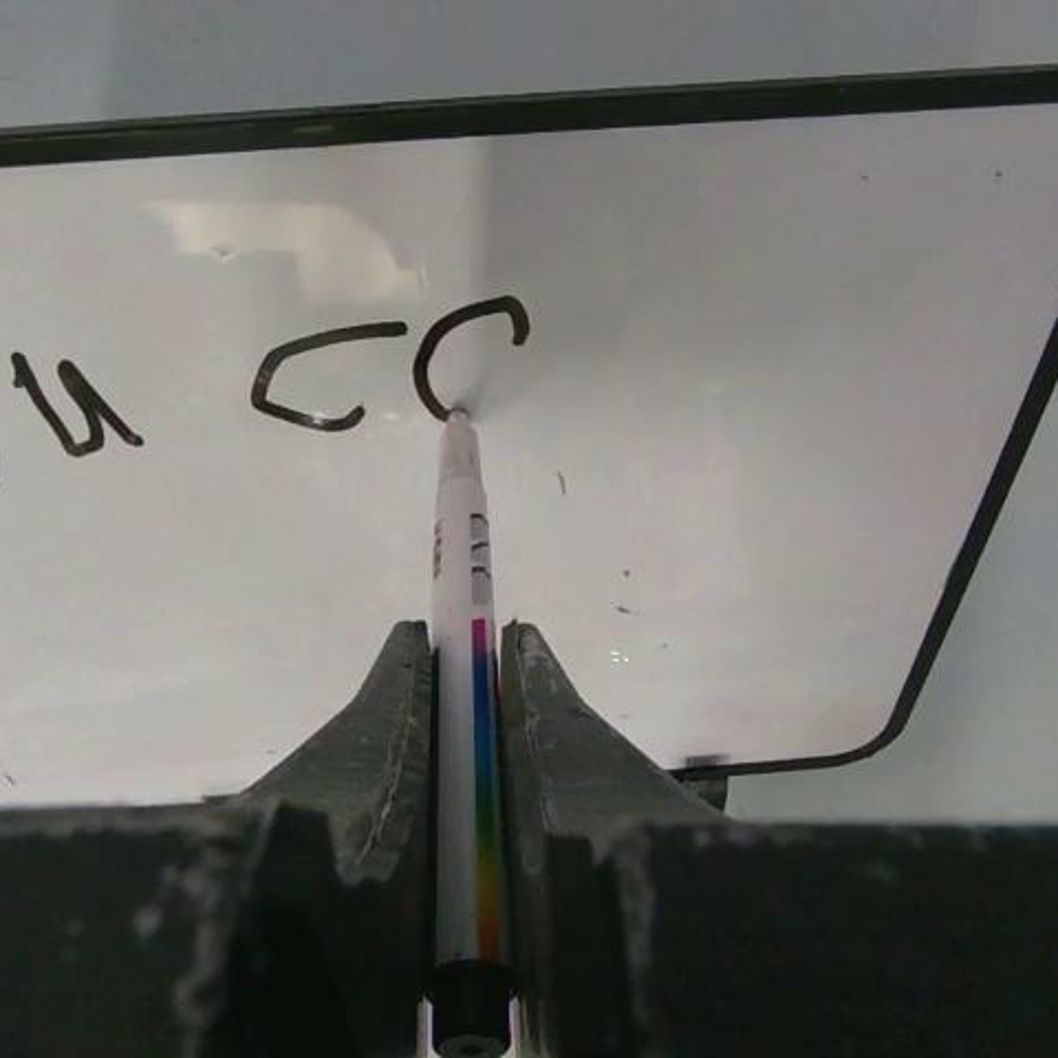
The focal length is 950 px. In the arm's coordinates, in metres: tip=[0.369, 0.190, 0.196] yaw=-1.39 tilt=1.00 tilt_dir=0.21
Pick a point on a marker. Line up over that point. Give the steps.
Marker: pixel (466, 585)
Going straight down, the gripper lands at: (493, 640)
Error right in the picture ≈ -0.001 m
Error up in the picture ≈ 0.008 m
Picture right, in the arm's axes = (cos(yaw), sin(yaw)) = (cos(-1.39), sin(-1.39)) = (0.180, -0.984)
Picture up, in the arm's axes = (-sin(yaw), cos(yaw)) = (0.984, 0.180)
Move = error right × picture right + error up × picture up = -0.001 × (0.180, -0.984) + 0.008 × (0.984, 0.180) = (0.008, 0.002) m
New position = tip + move = (0.369, 0.190) + (0.008, 0.002) = (0.377, 0.192) m
Length of the move = √(0.008² + 0.002²) = 0.008 m
Lined up to begin with (within 0.02 m)? 0.008 < 0.02, so yes
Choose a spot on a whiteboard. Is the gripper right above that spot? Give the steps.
Whiteboard: pixel (796, 258)
Going straight down, the gripper lands at: (493, 640)
Error right in the picture ≈ 0.060 m
Error up in the picture ≈ 0.070 m
Picture right, in the arm's axes = (cos(yaw), sin(yaw)) = (cos(-1.39), sin(-1.39)) = (0.180, -0.984)
Picture up, in the arm's axes = (-sin(yaw), cos(yaw)) = (0.984, 0.180)
Move = error right × picture right + error up × picture up = 0.060 × (0.180, -0.984) + 0.070 × (0.984, 0.180) = (0.080, -0.046) m
New position = tip + move = (0.369, 0.190) + (0.080, -0.046) = (0.449, 0.144) m
Length of the move = √(0.080² + (-0.046)²) = 0.092 m
Lined up (within 0.02 m)? 0.092 ≥ 0.02, so no
